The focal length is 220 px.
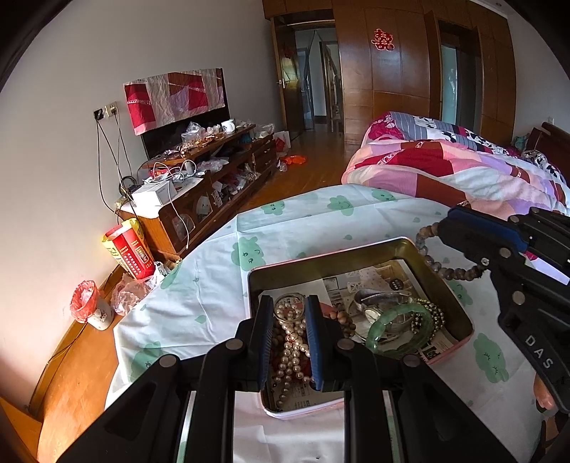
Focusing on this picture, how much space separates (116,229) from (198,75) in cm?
123.0

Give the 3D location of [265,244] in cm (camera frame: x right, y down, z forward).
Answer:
(-3.2, -0.2, 31.9)

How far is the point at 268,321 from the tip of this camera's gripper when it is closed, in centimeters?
3.5

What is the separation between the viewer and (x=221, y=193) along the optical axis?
1.45 metres

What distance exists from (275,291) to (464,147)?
40.68 inches

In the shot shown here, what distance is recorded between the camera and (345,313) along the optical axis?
0.20 metres

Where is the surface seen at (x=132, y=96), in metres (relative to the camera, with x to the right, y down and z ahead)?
(-0.867, -0.835, 0.779)

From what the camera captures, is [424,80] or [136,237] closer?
[136,237]

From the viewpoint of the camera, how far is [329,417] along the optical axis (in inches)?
5.62

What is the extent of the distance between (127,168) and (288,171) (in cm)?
149.1

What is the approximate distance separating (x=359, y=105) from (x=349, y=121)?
0.925ft

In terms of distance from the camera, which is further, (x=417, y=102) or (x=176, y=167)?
(x=417, y=102)

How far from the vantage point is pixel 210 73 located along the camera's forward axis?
4.145 ft

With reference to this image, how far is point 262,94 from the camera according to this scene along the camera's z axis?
2.19 metres

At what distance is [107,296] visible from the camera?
3.287 feet

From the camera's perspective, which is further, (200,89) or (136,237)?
(200,89)

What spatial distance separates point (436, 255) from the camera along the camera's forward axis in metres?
0.27

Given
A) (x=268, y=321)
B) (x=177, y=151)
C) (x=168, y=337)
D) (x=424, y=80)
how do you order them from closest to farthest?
(x=268, y=321) < (x=168, y=337) < (x=177, y=151) < (x=424, y=80)

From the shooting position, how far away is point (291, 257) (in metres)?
0.30

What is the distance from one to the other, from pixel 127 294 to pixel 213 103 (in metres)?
1.50

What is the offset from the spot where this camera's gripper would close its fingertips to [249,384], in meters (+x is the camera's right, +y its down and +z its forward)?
(-0.013, 0.013, -0.067)

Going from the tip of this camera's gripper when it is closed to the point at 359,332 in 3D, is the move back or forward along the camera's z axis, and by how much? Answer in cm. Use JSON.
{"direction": "forward", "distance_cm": 7.4}

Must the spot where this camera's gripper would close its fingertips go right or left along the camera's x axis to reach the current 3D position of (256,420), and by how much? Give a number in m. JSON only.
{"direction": "left", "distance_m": 0.026}

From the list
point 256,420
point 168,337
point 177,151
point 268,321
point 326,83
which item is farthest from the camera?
point 326,83

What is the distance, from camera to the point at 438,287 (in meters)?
0.20

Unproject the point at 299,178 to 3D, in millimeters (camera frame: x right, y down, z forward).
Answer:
(115, -622, 1962)

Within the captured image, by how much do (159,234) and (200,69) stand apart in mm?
1263
